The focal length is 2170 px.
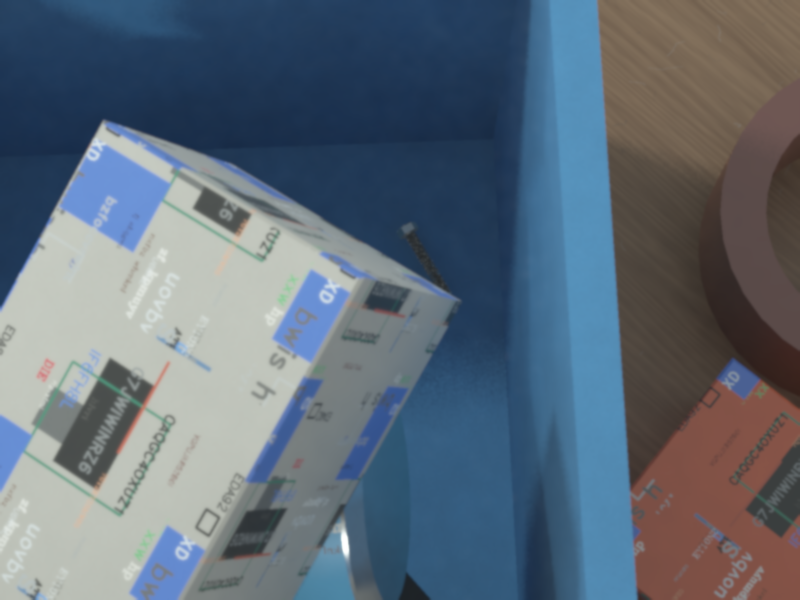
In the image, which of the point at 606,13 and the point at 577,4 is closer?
the point at 577,4

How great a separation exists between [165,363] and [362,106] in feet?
0.828

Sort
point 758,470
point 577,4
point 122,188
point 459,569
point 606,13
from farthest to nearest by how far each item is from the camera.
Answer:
1. point 606,13
2. point 459,569
3. point 758,470
4. point 577,4
5. point 122,188

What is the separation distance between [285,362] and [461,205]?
28.6 centimetres

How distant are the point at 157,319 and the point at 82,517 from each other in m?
0.045

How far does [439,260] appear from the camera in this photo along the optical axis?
28.25 inches

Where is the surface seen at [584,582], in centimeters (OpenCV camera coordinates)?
(4.1, 6.2, 47.8)

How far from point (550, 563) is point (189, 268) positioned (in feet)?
0.523

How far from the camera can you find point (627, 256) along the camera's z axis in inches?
28.42

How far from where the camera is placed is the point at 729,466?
25.17 inches

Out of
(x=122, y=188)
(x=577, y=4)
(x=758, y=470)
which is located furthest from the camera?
(x=758, y=470)

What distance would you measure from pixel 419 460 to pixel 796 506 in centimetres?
12.8

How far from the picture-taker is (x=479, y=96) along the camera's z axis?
26.95 inches

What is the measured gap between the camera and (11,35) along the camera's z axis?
61.6 cm

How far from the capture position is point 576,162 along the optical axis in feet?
1.637

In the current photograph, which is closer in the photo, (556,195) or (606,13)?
(556,195)

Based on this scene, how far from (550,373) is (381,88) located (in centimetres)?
16.1

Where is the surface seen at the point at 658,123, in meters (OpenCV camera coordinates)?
(0.087, -0.060, 0.733)

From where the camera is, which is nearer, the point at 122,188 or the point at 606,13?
the point at 122,188

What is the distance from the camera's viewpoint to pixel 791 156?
2.355 feet

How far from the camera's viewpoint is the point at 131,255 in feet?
1.494

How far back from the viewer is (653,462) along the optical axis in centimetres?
63.9

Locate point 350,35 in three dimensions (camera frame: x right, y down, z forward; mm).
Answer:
(-14, -77, 627)
